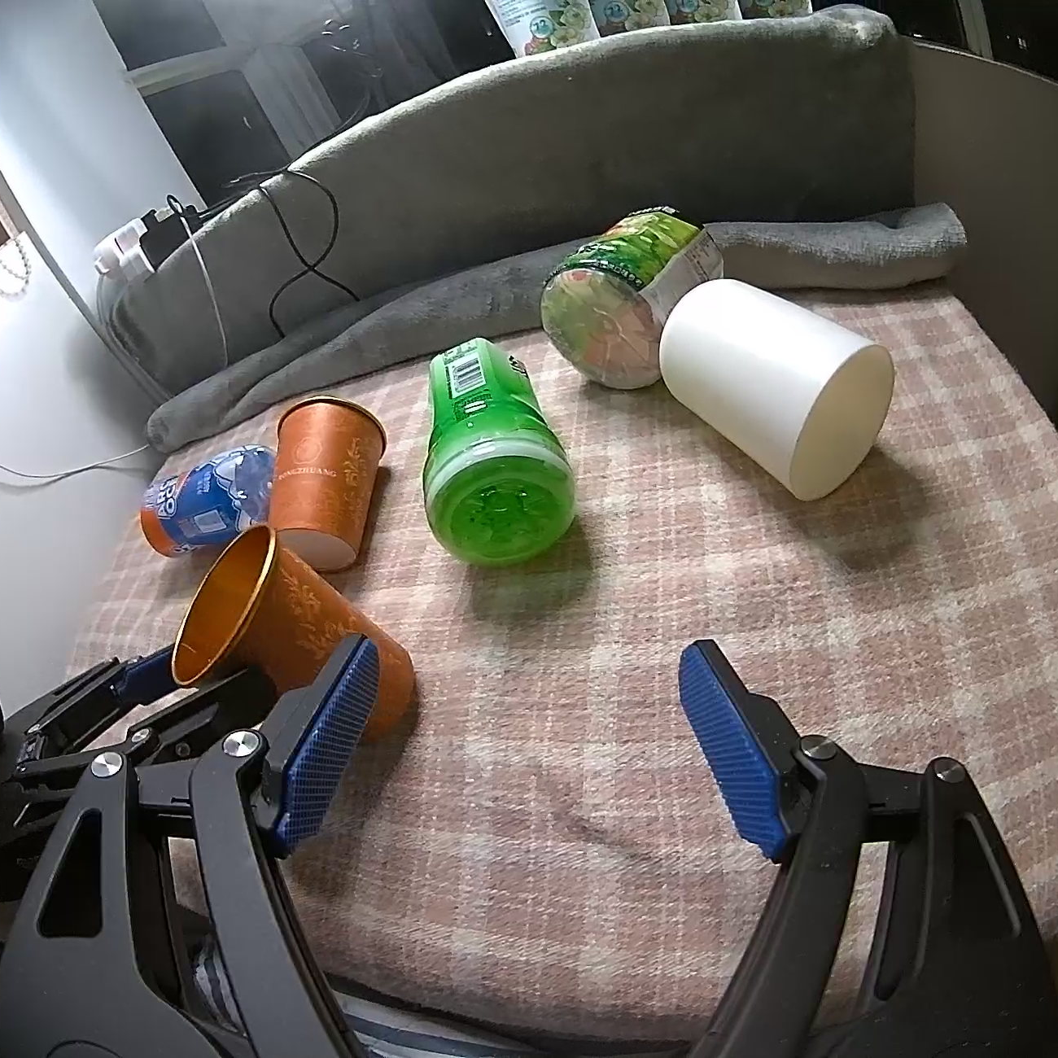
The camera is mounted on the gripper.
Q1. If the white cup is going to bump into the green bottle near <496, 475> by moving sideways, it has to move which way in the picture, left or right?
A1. left

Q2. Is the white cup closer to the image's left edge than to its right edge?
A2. no

